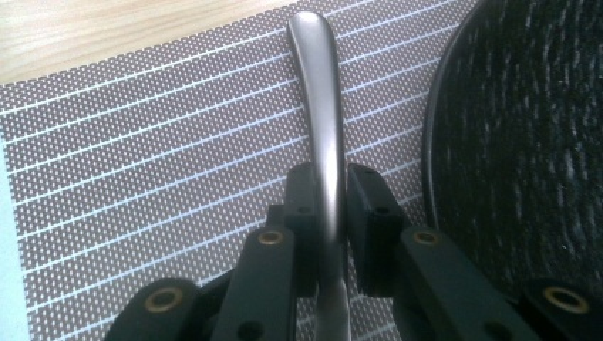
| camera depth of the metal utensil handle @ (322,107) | 4 inches |
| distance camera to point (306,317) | 4 inches |
